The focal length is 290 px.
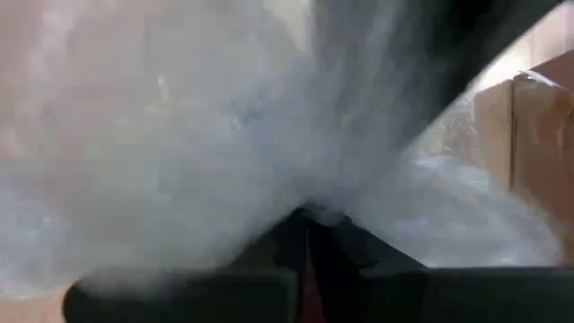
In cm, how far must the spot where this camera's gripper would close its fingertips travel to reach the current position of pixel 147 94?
14.0

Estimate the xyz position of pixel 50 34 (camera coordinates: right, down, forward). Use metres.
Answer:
(-0.150, -0.082, 0.184)

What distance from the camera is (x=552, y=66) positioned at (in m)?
0.242

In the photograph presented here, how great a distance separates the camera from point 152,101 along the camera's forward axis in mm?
184

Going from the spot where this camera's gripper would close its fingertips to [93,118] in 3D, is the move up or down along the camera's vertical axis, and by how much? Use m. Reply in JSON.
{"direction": "up", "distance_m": 0.045}

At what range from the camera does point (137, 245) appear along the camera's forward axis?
6.50 inches

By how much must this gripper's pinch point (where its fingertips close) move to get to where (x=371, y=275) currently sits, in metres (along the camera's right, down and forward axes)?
(0.005, 0.002, -0.056)

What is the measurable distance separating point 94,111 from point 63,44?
5.2 centimetres

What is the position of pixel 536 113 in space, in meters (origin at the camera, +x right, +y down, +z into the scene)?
(0.219, -0.043, 0.251)

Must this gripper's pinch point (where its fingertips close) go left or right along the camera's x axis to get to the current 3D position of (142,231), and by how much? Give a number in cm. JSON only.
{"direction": "left", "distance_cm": 9.3}

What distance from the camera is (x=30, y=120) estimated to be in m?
0.173

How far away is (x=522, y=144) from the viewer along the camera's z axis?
0.253 meters

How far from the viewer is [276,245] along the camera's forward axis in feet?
0.221

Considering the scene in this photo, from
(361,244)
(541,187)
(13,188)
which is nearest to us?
(361,244)

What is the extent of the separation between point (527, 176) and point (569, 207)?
0.037 metres

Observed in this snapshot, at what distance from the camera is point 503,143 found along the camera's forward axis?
252 millimetres

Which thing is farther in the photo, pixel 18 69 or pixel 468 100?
pixel 468 100

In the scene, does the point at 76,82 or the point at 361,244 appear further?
the point at 76,82

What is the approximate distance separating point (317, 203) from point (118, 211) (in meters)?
0.130

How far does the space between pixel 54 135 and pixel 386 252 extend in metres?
0.197

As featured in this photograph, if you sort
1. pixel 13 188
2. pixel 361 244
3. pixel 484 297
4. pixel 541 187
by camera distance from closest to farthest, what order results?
pixel 484 297
pixel 361 244
pixel 13 188
pixel 541 187

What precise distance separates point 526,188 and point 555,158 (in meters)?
0.031

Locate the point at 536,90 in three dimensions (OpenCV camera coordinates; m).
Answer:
(0.220, -0.064, 0.253)

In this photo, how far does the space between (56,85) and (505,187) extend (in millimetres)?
342

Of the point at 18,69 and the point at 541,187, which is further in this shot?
the point at 541,187

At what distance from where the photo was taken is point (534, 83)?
255 mm

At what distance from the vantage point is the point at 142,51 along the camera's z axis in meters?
0.194
